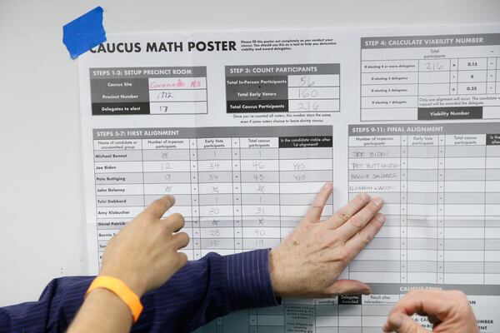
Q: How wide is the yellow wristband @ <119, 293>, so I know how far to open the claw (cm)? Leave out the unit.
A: 1.8
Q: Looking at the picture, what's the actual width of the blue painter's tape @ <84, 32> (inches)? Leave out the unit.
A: 2.1
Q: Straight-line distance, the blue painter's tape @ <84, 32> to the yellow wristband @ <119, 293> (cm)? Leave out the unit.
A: 39.5
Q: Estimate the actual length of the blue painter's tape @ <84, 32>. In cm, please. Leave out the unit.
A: 7.9
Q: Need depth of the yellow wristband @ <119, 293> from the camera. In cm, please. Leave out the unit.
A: 70.7
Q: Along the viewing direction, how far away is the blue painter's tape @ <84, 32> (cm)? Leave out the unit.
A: 86.2
